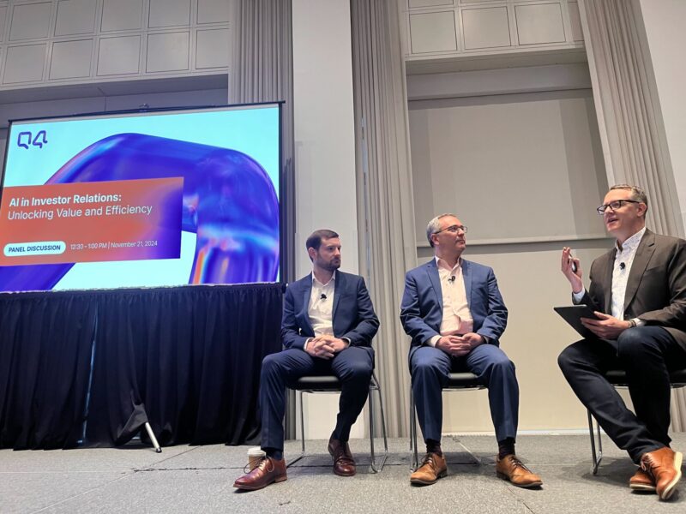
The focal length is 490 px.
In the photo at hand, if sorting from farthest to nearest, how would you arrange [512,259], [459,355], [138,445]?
1. [512,259]
2. [138,445]
3. [459,355]

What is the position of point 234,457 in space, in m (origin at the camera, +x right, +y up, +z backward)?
(-0.58, -1.07, -2.62)

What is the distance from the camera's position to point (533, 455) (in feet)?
7.91

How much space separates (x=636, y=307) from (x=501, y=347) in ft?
5.96

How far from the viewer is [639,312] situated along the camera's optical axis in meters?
1.93

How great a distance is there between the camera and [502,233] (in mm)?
3906

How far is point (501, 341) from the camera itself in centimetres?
371

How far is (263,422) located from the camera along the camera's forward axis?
2016mm

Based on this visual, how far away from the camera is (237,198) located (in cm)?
332

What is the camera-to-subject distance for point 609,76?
385 cm

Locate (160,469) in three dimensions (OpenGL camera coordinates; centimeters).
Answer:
(-86, -100, -230)

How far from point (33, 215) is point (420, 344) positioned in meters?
2.83

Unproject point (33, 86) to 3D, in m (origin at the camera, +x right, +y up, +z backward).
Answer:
(-2.73, 1.50, -4.30)

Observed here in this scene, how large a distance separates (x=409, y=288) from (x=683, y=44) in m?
3.17

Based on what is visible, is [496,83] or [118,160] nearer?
[118,160]

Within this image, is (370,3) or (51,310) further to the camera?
(370,3)

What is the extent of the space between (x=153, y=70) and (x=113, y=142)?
1127 mm

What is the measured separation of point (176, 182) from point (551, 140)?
117 inches

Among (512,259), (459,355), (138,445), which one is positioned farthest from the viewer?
(512,259)

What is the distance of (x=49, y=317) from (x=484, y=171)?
342cm

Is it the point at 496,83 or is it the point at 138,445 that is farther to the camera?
the point at 496,83

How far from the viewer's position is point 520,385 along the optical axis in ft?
12.0

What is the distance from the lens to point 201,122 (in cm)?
348
